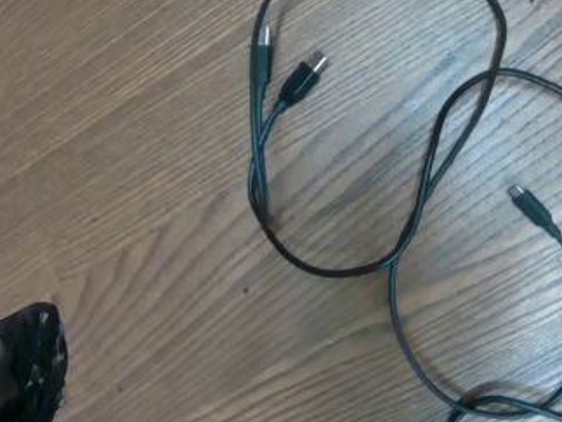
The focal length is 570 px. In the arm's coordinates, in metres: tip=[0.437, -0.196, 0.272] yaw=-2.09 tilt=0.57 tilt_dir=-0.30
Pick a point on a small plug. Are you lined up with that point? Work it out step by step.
Small plug: pixel (302, 79)
Spot straight below the gripper: (401, 230)
Offset right in the picture ≈ -0.065 m
Offset up in the picture ≈ 0.099 m
Picture right, in the arm's axes = (cos(yaw), sin(yaw)) = (cos(-2.09), sin(-2.09)) = (-0.496, -0.868)
Picture up, in the arm's axes = (-sin(yaw), cos(yaw)) = (0.868, -0.496)
Move = offset right · picture right + offset up · picture up = -0.065 · (-0.496, -0.868) + 0.099 · (0.868, -0.496) = (0.118, 0.007) m
Target = tip + move = (0.437, -0.196) + (0.118, 0.007) = (0.555, -0.189) m
Distance to move = √(0.118² + 0.007²) = 0.118 m
Lined up (within 0.02 m)? 0.118 ≥ 0.02, so no
